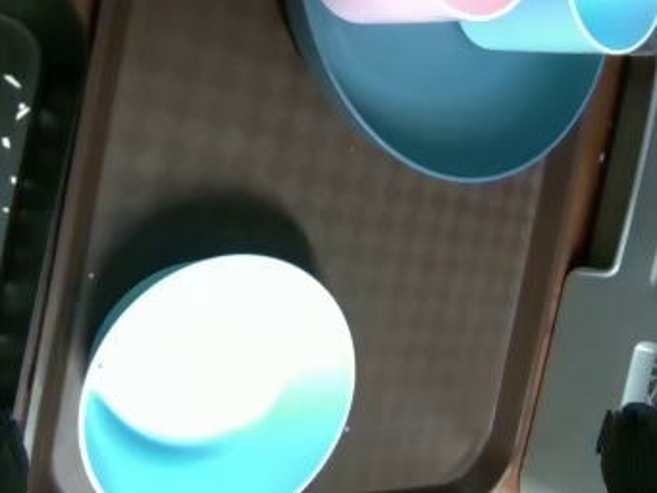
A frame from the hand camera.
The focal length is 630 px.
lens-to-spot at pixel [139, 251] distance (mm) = 272
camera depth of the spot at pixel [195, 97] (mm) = 273
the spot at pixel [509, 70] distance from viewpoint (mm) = 353
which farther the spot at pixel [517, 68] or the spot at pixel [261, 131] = spot at pixel [517, 68]
